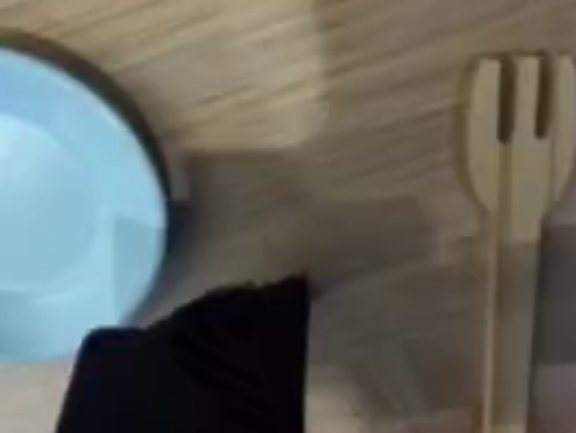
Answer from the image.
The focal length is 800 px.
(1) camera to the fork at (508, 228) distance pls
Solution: Approximately 19.6 centimetres
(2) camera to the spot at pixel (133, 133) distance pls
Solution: Approximately 17.5 centimetres
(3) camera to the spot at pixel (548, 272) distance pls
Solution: Approximately 20.5 centimetres
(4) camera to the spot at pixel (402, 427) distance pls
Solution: Approximately 22.6 centimetres
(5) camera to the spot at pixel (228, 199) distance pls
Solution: Approximately 19.5 centimetres
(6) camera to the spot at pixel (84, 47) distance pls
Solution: Approximately 17.8 centimetres
